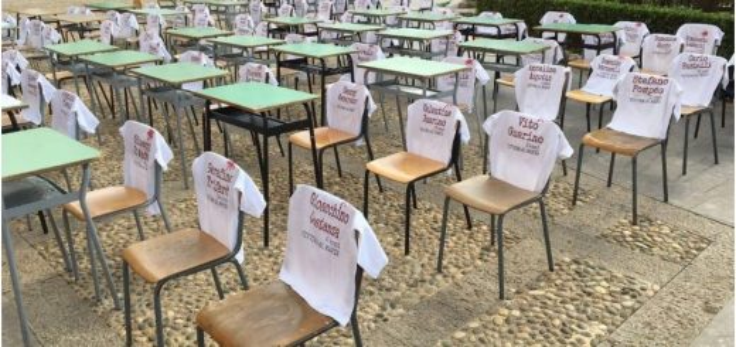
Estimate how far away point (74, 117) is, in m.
4.035
